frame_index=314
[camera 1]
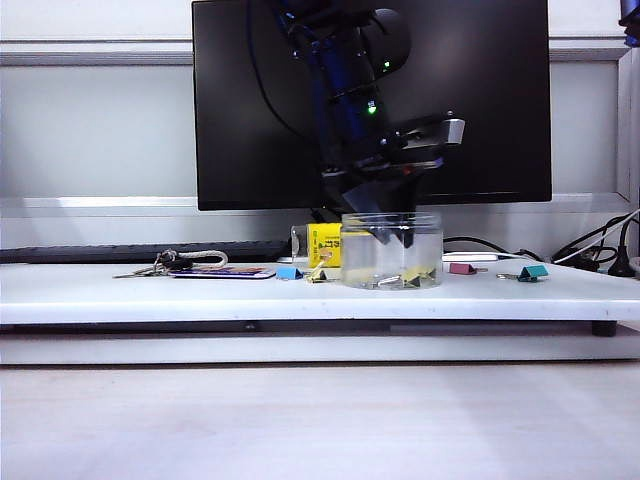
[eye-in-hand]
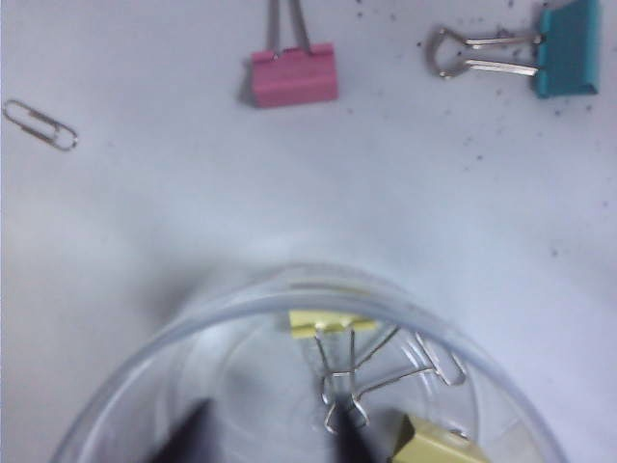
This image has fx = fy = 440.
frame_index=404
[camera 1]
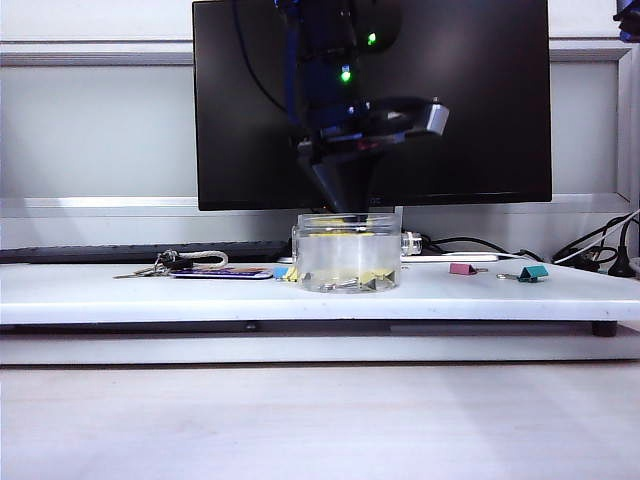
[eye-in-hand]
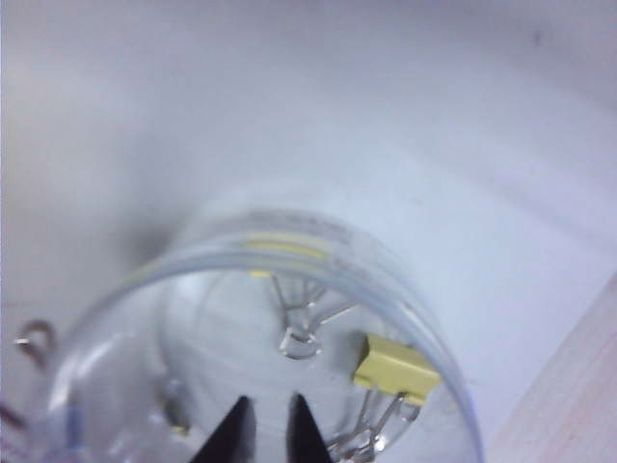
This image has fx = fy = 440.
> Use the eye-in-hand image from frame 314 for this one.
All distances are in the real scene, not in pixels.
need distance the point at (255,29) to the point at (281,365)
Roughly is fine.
about 4 in
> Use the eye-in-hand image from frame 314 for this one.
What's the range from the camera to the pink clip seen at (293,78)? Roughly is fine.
about 5 in
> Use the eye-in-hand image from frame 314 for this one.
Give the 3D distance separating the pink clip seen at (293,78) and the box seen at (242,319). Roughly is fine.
about 3 in
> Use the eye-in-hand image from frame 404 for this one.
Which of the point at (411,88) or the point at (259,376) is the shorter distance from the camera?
the point at (411,88)
